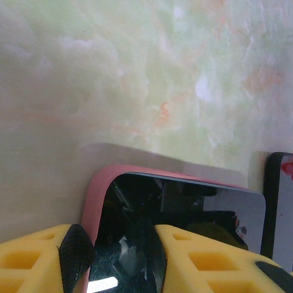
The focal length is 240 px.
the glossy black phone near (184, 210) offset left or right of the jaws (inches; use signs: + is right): +1.4
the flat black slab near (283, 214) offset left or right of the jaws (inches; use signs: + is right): +6.2
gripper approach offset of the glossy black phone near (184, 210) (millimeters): 21
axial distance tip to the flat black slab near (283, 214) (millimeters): 97
